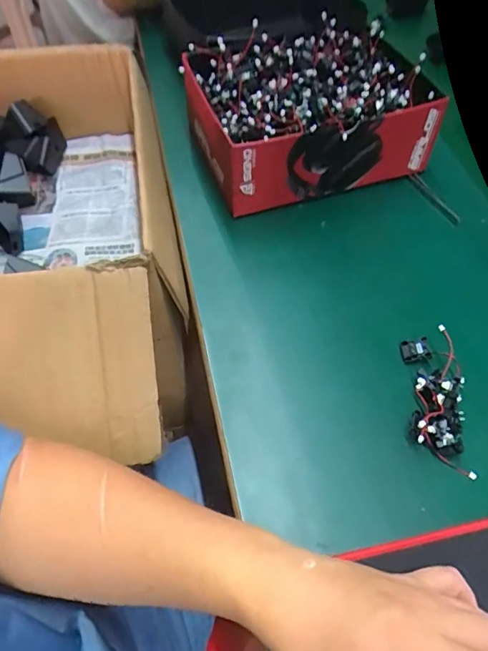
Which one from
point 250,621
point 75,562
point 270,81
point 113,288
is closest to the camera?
point 250,621

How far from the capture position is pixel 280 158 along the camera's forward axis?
466 mm

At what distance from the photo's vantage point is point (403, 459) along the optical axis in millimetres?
376

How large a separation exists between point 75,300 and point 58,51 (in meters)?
0.344

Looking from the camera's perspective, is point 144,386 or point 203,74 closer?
point 144,386

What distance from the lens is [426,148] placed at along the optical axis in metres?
0.507

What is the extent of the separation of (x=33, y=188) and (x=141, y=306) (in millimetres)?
317

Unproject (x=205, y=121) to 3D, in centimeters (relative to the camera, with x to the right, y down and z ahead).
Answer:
(-4.2, -22.2, 51.1)

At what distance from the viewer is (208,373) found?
0.408 m

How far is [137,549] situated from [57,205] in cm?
46.8

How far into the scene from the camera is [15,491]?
32.0cm

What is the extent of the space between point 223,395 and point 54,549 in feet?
0.536

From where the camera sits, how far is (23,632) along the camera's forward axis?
1.020 ft

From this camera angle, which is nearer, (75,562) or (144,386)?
(75,562)

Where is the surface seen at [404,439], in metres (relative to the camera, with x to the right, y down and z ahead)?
(0.131, 0.093, 0.383)

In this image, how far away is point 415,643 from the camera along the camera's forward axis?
0.783 ft

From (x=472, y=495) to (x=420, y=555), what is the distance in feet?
0.203

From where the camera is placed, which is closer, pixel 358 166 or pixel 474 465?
pixel 474 465

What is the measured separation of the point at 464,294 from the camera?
0.452 metres

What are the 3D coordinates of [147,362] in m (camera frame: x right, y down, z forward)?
(-0.087, 0.033, 0.424)

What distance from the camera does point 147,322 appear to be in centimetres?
42.5

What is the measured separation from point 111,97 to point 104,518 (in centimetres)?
62.4

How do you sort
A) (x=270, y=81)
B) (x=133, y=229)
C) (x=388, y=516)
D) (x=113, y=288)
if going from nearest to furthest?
1. (x=388, y=516)
2. (x=113, y=288)
3. (x=270, y=81)
4. (x=133, y=229)
